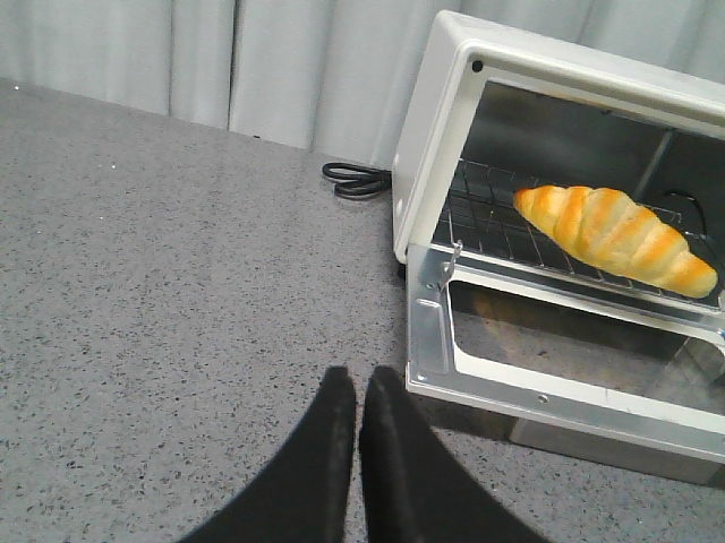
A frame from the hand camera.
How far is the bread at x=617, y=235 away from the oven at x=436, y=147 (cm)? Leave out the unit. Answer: 14.5
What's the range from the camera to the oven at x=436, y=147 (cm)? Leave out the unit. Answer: 41.2
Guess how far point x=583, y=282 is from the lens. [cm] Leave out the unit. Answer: 46.6
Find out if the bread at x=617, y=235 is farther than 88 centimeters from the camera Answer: No.
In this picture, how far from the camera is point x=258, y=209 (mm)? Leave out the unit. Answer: 534
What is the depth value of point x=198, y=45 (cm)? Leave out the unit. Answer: 64.5
